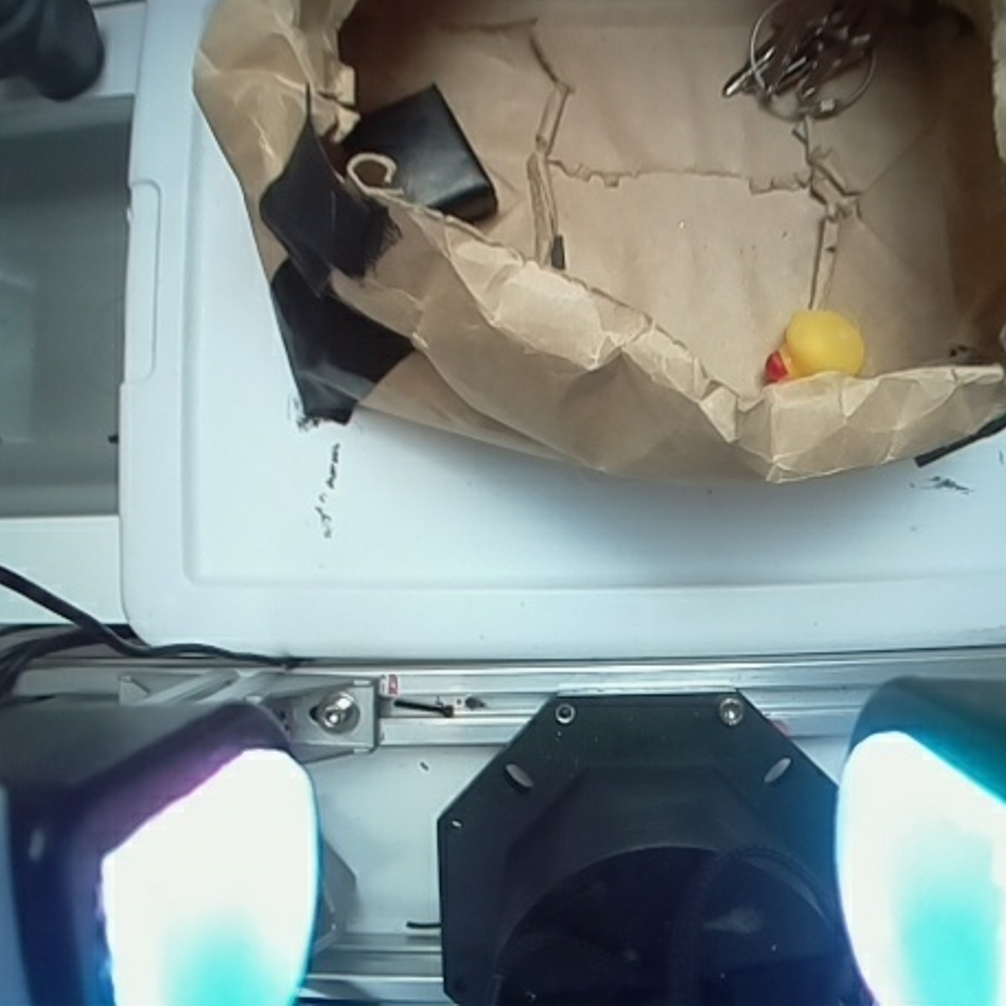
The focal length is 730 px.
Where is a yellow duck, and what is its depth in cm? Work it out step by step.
Position in the image: (820, 345)
Edge pixels: (781, 347), (862, 339)
Size in pixels = sqrt((862 - 781)^2 + (347 - 339)^2) = 81 px
Actual size: about 3.2 cm
Depth = focal length * actual size / size in pixels = 730 * 3.2 / 81 = 28.8 cm
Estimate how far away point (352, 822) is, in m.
0.268
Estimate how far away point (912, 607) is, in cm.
27.7
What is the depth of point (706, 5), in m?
0.285
